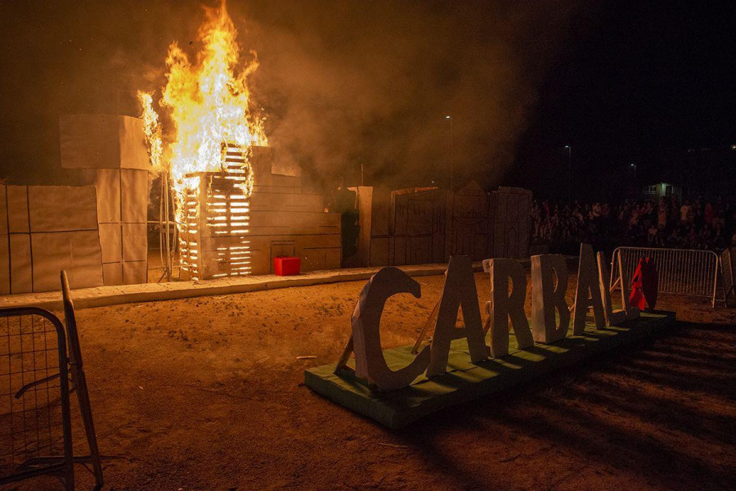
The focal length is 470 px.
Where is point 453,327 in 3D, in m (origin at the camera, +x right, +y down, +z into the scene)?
(0.88, 0.85, 4.91)

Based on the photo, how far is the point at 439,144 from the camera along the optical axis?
1259 inches

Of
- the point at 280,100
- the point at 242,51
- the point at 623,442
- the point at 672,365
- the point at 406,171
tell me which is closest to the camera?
the point at 623,442

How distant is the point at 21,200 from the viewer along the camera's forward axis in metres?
8.80

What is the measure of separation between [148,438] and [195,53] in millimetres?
10408

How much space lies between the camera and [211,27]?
1180cm

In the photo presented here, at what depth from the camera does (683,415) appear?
441cm

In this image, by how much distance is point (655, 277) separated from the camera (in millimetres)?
8445

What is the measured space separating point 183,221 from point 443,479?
9812mm

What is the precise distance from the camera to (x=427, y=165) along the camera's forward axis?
3641cm

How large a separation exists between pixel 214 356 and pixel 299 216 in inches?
263

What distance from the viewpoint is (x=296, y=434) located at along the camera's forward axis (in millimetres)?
3918

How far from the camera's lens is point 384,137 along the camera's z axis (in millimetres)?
26141

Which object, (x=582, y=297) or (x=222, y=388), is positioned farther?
(x=582, y=297)

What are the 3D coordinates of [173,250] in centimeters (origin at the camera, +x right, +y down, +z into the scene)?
(-452, 12, 1104)

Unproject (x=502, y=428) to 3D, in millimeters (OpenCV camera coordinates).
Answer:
(1161, 1577, 4090)

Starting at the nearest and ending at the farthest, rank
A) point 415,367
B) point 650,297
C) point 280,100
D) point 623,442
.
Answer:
point 623,442 → point 415,367 → point 650,297 → point 280,100

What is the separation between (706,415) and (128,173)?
10.4 m

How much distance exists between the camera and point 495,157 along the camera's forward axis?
3781cm

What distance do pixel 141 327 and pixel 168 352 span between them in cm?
147

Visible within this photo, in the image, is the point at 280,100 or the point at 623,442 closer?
the point at 623,442

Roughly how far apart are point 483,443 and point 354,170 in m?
26.0

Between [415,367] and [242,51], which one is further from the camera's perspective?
[242,51]
